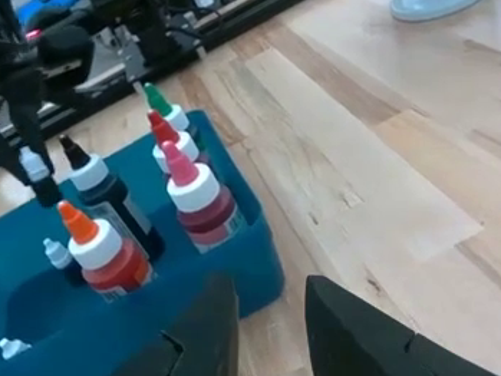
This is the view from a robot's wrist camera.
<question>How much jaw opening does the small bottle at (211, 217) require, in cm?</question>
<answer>about 2.6cm</answer>
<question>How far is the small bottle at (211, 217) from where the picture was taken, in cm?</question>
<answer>about 25.6cm</answer>
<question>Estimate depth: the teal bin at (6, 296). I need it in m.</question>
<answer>about 0.417m</answer>
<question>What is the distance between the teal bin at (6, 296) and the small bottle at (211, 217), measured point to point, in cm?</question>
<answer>about 25.9cm</answer>
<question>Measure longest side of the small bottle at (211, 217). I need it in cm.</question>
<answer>about 6.3cm</answer>
